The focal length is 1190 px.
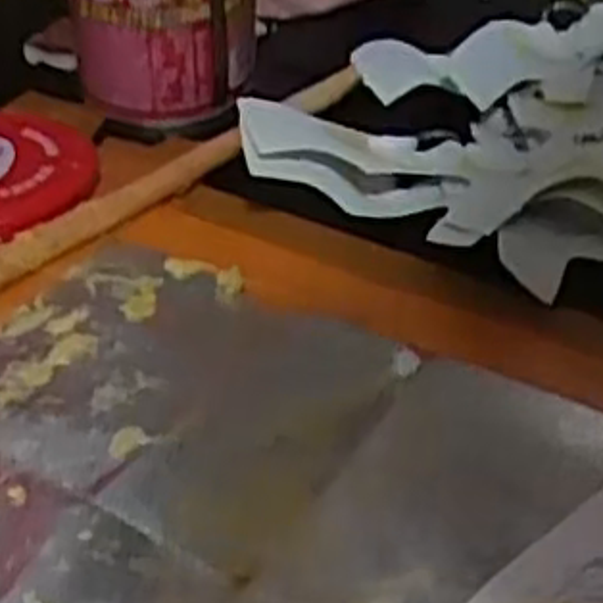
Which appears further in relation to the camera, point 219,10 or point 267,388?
point 219,10

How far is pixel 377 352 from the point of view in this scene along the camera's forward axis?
1.060ft

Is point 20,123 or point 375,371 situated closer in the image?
point 375,371

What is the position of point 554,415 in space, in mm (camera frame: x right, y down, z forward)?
(63, 29, 302)

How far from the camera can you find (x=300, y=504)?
28.3 centimetres

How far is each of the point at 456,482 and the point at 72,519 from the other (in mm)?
91

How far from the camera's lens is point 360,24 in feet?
1.520

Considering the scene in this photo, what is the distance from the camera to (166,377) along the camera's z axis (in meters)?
0.311

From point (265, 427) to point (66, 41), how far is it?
0.200 metres

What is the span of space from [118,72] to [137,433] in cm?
16.5

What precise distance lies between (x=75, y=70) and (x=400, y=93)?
12.2cm

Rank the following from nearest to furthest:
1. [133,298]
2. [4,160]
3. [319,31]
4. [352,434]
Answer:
1. [352,434]
2. [133,298]
3. [4,160]
4. [319,31]

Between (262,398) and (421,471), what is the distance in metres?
0.048

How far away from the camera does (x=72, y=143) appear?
0.387 m

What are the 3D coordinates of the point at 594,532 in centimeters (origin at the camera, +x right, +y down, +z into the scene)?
(6.4, 5.1, 26.4)

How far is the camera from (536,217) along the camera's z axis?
35.8 centimetres

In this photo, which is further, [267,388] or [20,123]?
[20,123]

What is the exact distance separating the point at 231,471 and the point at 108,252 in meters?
0.094

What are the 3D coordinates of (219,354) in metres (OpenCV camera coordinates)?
(-0.022, 0.015, 0.325)

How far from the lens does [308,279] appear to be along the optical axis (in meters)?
0.348

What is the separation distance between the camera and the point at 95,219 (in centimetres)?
35.8

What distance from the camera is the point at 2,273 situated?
334 mm

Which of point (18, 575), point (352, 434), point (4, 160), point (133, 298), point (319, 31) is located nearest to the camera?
point (18, 575)
